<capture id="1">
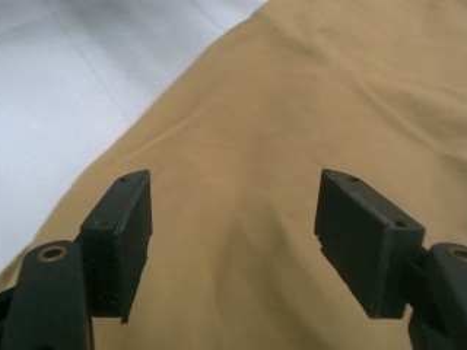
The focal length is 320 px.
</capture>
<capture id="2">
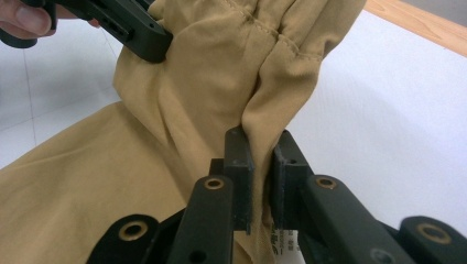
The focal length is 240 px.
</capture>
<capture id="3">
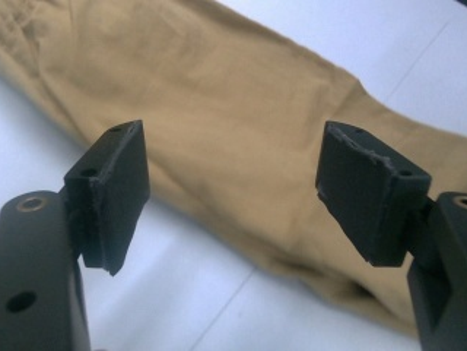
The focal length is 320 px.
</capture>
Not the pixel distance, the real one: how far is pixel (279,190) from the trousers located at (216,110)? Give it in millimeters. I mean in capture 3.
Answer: ~68 mm.
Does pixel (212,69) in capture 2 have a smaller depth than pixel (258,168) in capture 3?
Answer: Yep.
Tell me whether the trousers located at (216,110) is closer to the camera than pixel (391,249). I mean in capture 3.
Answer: Nope.
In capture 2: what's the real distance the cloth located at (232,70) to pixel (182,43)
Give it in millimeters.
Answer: ~27 mm.
